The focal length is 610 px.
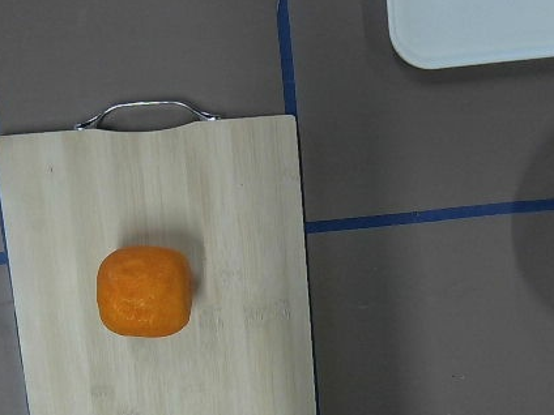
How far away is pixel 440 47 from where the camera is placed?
503mm

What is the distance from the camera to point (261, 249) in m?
0.496

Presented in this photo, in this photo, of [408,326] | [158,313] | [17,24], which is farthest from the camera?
[408,326]

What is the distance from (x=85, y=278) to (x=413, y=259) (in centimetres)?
27.4

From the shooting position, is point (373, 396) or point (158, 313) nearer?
point (158, 313)

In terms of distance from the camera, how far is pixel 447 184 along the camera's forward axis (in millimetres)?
515

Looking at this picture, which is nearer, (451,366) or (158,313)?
(158,313)

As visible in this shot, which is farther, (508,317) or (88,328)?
(508,317)

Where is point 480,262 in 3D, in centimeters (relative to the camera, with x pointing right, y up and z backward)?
(17.5, -4.8, -52.3)

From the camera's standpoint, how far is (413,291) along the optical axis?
1.705 feet

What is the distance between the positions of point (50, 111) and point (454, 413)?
1.406 ft

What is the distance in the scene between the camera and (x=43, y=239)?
0.481m

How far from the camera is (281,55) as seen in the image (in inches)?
19.58

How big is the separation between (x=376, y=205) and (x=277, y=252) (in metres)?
0.093

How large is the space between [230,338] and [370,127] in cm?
21.0

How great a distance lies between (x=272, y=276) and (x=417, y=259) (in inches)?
4.95

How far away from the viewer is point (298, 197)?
0.497 m

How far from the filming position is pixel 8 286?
0.494m

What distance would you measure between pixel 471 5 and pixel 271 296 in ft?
0.940

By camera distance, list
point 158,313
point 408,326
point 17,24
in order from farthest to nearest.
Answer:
point 408,326 > point 17,24 > point 158,313

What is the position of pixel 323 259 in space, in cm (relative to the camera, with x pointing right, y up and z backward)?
(3.9, -4.4, -51.2)

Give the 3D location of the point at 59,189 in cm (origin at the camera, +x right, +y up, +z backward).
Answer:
(-17.2, 1.4, -47.9)

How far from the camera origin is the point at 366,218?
513 mm
